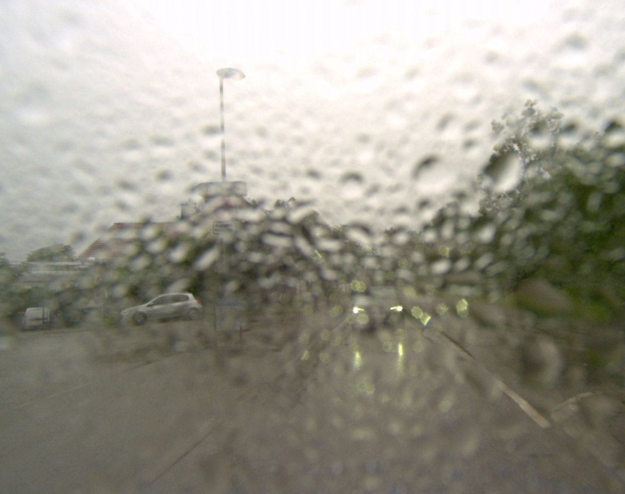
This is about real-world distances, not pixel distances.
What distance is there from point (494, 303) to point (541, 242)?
14.9 ft

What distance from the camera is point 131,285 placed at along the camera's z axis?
25.5m

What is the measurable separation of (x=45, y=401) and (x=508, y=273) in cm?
2773

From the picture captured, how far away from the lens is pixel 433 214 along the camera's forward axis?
6765 cm

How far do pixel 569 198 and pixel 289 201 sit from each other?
636 inches

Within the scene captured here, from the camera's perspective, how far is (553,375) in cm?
685

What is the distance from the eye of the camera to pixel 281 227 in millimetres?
28900

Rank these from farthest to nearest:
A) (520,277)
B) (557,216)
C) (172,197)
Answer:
(520,277), (557,216), (172,197)

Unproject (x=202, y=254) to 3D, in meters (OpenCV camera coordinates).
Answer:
(-6.53, 0.61, 29.14)

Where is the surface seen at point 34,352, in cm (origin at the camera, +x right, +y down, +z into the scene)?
(-713, 281, 1262)

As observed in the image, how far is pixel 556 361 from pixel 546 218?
17.1 metres

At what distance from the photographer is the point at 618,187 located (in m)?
14.7

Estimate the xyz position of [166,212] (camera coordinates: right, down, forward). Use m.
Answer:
(-3.50, -0.81, 11.87)

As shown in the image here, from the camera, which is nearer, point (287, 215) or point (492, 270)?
point (287, 215)

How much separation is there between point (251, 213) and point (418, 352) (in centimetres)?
2423

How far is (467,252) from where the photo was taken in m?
39.9

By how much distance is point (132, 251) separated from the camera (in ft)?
95.9

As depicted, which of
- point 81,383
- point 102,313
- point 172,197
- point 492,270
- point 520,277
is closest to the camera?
point 81,383

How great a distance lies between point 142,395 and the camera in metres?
7.11

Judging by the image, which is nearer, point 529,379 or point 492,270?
point 529,379

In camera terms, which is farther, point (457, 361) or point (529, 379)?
point (457, 361)

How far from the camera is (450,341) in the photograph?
11.7 meters

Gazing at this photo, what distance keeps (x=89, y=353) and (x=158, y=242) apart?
16489 mm
